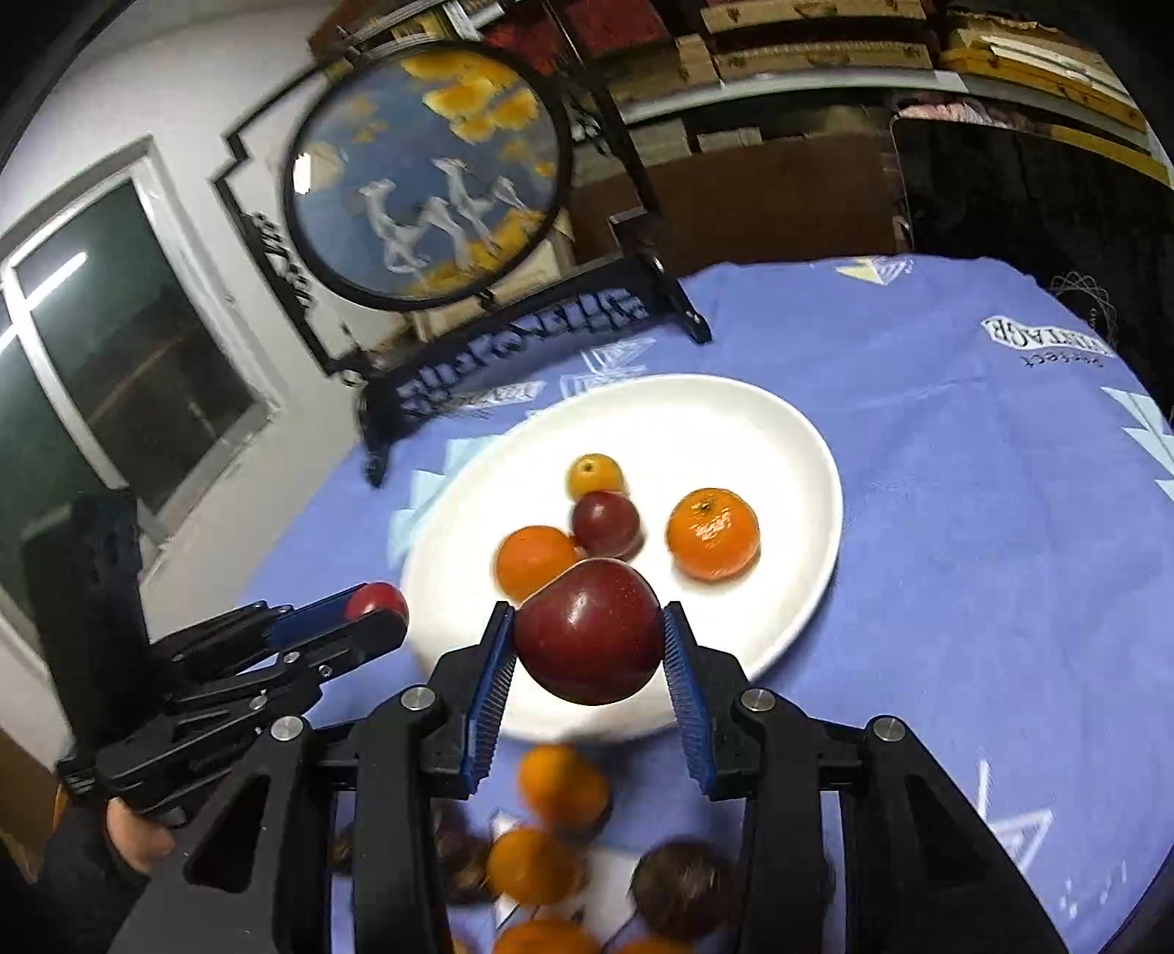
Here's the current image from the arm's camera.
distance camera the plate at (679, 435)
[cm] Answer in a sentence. In this image, the depth of the plate at (679, 435) is roughly 30.2 centimeters.
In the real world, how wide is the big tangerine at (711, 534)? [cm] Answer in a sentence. The span of the big tangerine at (711, 534) from edge to edge is 4.3 centimeters.
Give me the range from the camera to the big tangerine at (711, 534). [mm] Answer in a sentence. In this image, the depth of the big tangerine at (711, 534) is roughly 201 millimeters.
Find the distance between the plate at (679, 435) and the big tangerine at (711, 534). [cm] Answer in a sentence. The distance separating the plate at (679, 435) and the big tangerine at (711, 534) is roughly 11.8 centimeters.
